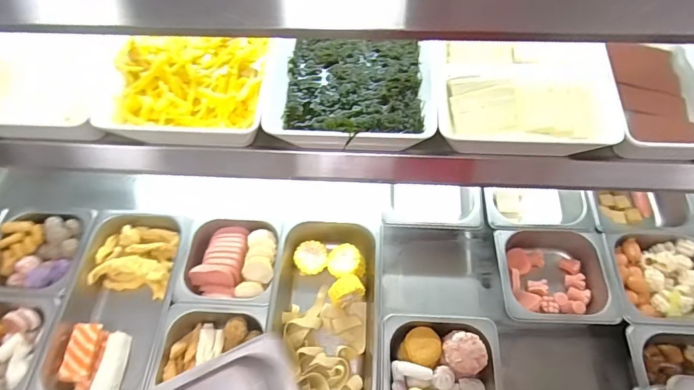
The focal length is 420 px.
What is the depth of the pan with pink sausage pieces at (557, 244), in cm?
72.5
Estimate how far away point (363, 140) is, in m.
0.52
